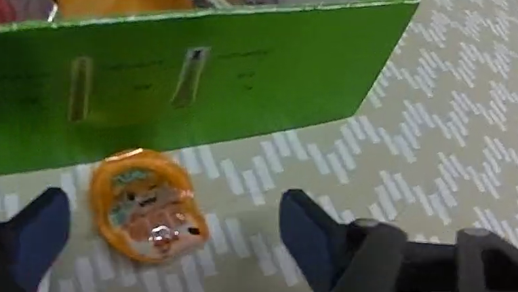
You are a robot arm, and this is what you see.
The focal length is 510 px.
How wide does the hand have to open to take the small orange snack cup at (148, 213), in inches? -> Approx. 1.4 inches.
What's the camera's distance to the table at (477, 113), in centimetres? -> Approx. 25.0 centimetres.
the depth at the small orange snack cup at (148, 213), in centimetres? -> Approx. 15.8 centimetres.
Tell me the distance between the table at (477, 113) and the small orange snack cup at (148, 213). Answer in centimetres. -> Approx. 19.9 centimetres.
